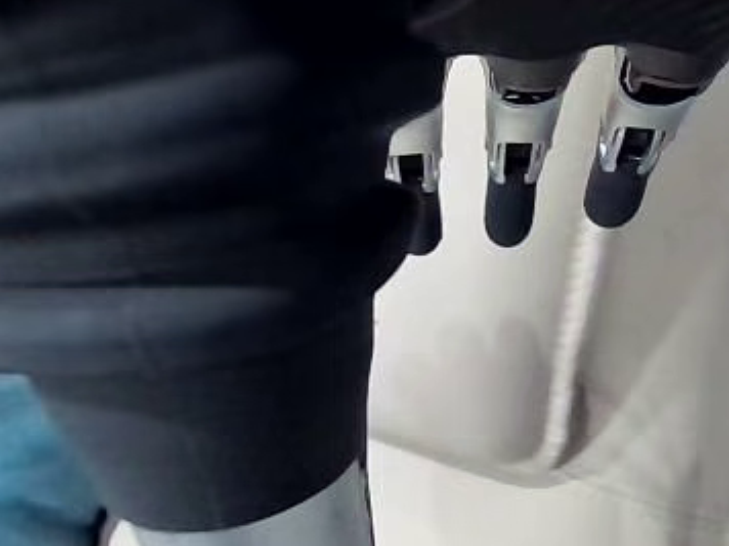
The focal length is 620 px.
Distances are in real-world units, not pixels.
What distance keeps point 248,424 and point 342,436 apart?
0.041 feet

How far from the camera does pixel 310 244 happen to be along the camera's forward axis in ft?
0.19

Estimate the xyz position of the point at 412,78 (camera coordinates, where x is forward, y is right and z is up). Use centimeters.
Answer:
(6.1, 0.5, 1.8)

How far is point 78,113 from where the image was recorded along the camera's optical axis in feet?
0.16

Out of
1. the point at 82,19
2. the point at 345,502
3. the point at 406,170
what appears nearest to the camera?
the point at 82,19

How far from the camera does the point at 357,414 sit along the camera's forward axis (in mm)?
72

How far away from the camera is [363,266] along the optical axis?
6.2 centimetres

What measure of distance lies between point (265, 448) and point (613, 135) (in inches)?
4.66

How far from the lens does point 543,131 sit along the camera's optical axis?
6.18 inches

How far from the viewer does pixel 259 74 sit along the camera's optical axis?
0.161ft

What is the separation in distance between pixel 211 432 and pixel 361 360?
1.8cm

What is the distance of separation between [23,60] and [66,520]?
0.57 metres

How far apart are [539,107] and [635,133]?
0.073 ft

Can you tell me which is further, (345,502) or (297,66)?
(345,502)

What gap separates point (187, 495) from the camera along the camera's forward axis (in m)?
0.07

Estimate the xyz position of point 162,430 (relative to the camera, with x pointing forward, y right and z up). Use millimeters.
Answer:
(62, -20, -16)

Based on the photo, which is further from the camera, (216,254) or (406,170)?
(406,170)

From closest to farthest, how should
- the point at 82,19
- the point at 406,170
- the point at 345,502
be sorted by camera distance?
the point at 82,19 < the point at 345,502 < the point at 406,170

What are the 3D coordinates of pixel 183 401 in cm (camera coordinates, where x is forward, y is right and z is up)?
(6.1, -1.8, -1.3)

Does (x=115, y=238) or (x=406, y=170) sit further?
(x=406, y=170)

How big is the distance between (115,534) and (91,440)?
511 millimetres

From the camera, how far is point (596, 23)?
0.08 meters

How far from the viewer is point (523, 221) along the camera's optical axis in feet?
0.60
